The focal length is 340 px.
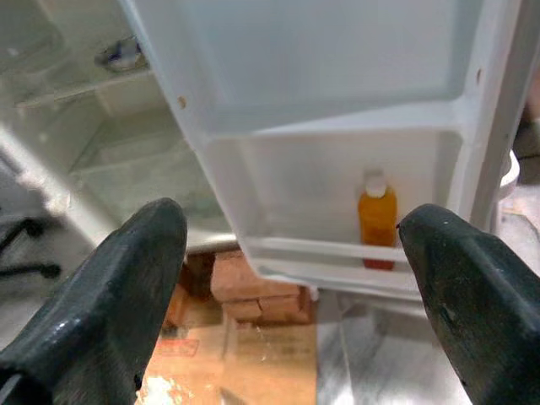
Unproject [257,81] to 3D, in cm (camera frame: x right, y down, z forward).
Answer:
(-1.4, -15.0, 44.1)

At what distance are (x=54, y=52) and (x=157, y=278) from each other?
0.954 metres

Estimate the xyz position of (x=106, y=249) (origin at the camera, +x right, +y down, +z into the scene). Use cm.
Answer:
(-3.3, 1.1, 7.0)

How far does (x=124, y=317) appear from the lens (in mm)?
63

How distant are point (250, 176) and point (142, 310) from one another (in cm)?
51.4

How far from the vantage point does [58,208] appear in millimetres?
773

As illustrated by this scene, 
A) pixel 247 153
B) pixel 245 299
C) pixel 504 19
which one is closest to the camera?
pixel 504 19

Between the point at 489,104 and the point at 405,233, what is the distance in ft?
0.967

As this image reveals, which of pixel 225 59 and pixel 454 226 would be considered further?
pixel 225 59

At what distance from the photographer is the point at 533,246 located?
2.952 ft

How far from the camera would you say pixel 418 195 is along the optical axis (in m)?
0.498

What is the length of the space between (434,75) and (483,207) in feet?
0.559

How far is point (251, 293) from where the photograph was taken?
0.818 meters

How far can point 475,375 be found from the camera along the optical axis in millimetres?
69

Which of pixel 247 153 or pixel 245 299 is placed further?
pixel 245 299

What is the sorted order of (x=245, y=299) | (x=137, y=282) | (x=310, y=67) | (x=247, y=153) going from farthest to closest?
(x=245, y=299), (x=247, y=153), (x=310, y=67), (x=137, y=282)

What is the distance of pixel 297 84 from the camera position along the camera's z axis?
1.393ft

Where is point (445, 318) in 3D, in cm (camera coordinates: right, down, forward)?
(4.1, 2.8, 7.9)

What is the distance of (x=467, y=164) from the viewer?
14.79 inches

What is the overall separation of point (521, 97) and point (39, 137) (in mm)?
850

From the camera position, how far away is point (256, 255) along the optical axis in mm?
637

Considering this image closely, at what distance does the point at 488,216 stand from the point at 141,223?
1.498 ft
